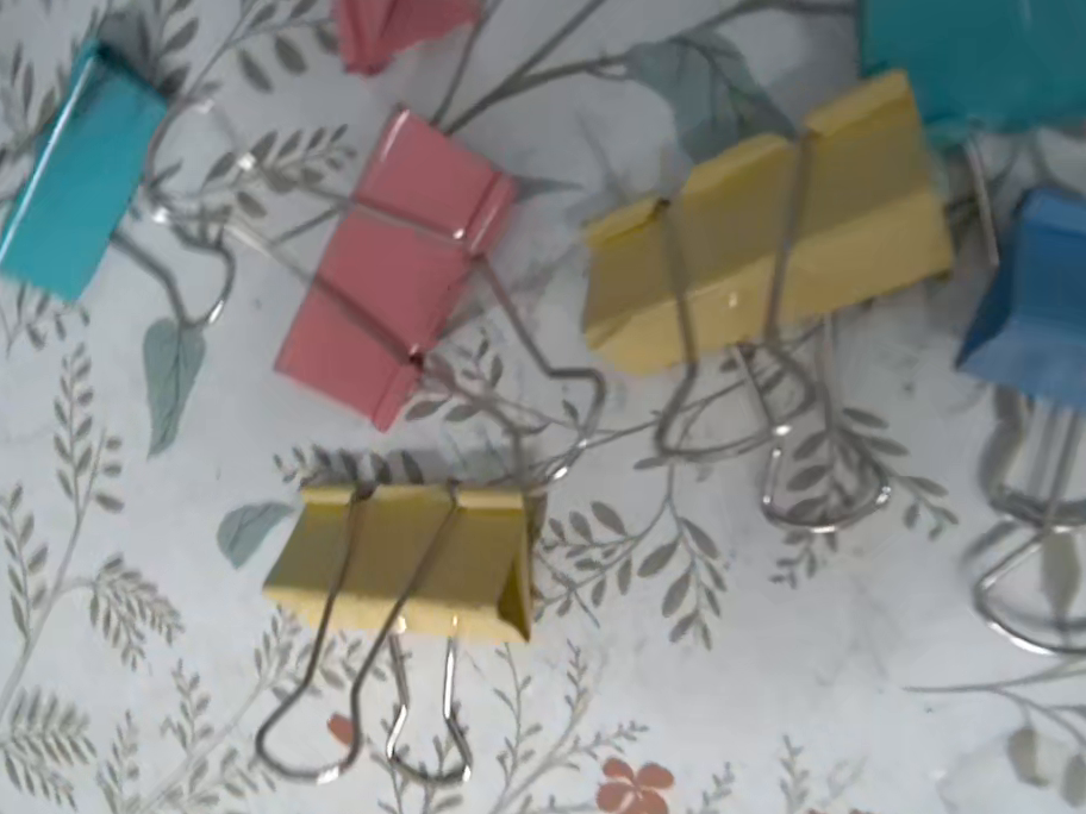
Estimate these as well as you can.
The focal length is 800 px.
Operator: From the camera's view, which side of the teal clip at (89, 163) should I push, left or right, to slide it away from the yellow clip at (875, 238)?
Robot: right
Operator: Where should a highlight box go to cover the yellow clip at (875, 238), left or right?
Robot: right
Operator: To push the teal clip at (89, 163) aside, should the gripper travel along the left or right part of the frame?
Robot: left
